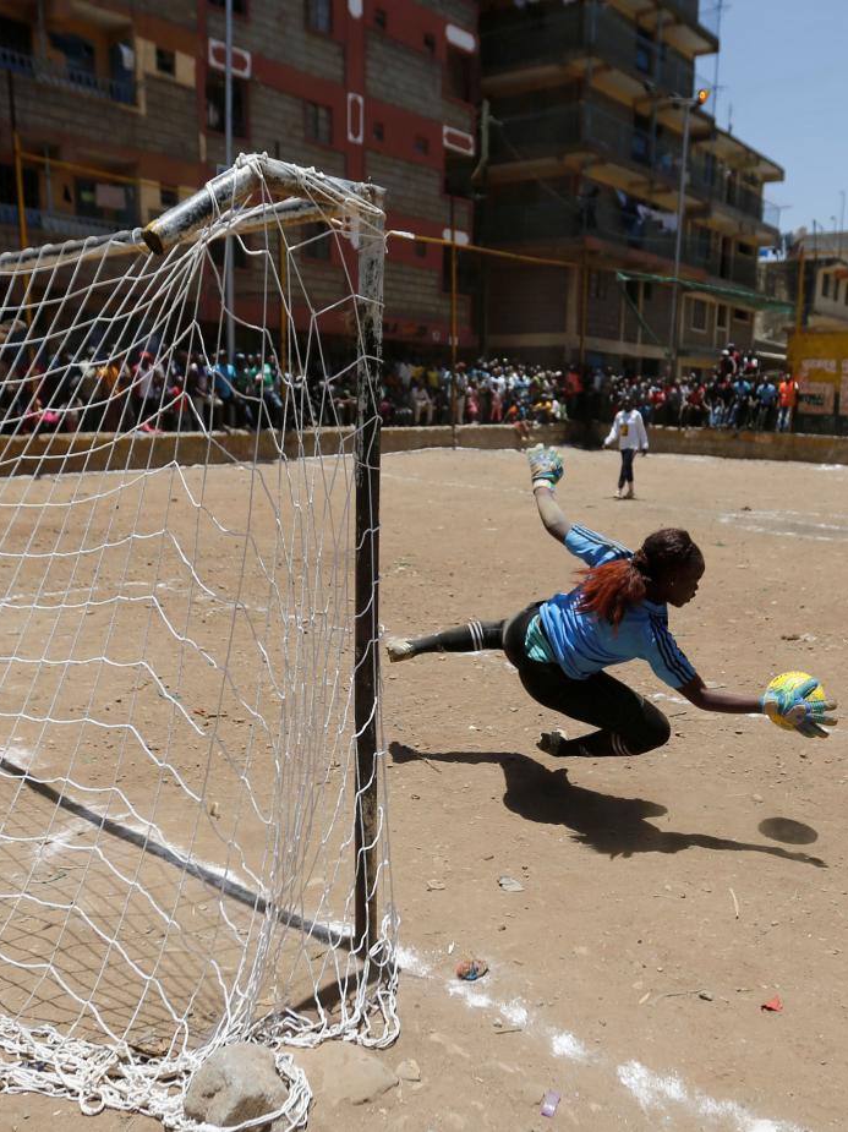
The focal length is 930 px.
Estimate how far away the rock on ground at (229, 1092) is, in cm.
220.5
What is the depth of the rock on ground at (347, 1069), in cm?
242.4
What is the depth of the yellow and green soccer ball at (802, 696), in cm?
342.0
